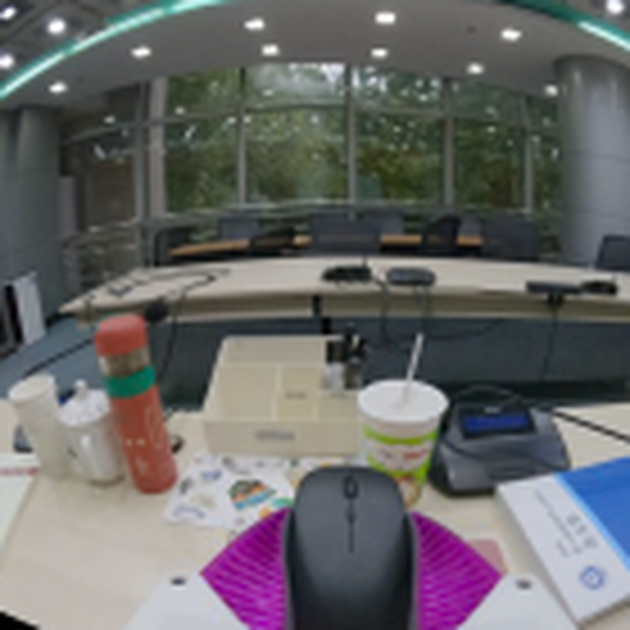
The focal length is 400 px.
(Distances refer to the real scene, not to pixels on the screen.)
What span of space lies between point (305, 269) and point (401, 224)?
101.89 inches

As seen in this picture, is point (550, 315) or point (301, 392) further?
point (550, 315)

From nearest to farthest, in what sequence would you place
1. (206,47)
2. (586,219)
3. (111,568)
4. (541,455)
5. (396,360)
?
(111,568) → (541,455) → (396,360) → (586,219) → (206,47)

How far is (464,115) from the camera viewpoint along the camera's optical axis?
4635 mm

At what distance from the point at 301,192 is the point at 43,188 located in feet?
11.449

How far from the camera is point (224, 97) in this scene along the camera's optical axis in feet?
14.885

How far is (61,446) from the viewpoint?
0.465 metres

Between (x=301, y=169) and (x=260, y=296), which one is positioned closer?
(x=260, y=296)

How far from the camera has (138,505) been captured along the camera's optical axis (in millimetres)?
424

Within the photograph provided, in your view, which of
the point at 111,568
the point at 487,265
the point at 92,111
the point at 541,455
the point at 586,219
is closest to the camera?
the point at 111,568

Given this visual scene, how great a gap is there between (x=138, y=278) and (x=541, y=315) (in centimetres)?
215.4

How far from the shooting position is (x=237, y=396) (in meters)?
0.575

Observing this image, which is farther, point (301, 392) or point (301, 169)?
point (301, 169)

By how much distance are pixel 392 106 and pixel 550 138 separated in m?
2.363

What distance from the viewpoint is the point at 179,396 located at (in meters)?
1.996

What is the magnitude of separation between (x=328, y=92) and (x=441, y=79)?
1547 mm

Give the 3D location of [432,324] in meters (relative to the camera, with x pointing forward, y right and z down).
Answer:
(1.781, 0.542, 0.034)

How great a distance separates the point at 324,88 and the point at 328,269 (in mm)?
4020

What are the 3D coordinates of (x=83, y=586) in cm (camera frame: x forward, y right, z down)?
(28.5, -25.6, 27.1)

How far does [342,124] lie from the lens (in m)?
4.709

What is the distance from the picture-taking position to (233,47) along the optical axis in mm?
3603

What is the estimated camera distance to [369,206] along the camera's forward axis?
501.0 centimetres

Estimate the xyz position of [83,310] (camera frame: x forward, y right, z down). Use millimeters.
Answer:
(1687, -1122, -57)
